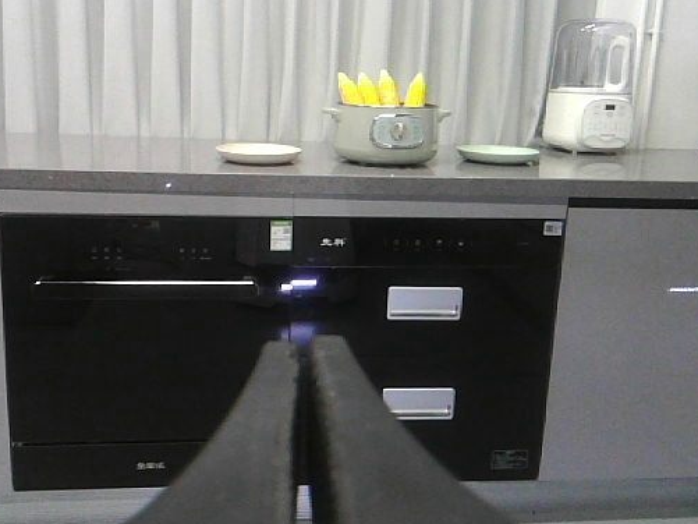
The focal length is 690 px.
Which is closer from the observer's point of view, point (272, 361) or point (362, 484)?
point (362, 484)

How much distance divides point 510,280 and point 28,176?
1028 mm

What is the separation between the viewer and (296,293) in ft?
4.824

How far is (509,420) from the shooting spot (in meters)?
1.640

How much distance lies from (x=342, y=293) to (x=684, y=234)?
759 mm

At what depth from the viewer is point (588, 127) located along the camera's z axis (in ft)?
6.234

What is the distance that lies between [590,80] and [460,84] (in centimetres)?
35.0

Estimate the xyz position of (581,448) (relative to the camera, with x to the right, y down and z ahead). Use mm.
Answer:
(537, 429, 1690)

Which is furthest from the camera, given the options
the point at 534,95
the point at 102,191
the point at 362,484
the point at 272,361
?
the point at 534,95

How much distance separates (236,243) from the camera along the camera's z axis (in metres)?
1.418

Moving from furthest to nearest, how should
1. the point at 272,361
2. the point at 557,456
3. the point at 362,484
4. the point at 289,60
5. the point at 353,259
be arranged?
1. the point at 289,60
2. the point at 557,456
3. the point at 353,259
4. the point at 272,361
5. the point at 362,484

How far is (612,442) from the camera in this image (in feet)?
5.575

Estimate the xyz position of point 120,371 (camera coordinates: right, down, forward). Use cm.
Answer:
(-48.2, 23.1, 144.9)

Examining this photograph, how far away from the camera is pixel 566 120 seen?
1.934 meters

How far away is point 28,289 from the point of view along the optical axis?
137.0 cm

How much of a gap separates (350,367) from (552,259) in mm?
1505

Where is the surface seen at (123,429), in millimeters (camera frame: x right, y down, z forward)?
(-486, 361, 1490)

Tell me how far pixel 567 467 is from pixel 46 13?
1.787m

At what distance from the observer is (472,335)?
1566mm

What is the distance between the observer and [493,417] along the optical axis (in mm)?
1633

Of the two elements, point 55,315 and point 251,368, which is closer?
point 55,315

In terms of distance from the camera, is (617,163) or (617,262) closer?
(617,262)

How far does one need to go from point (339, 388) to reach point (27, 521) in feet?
5.493
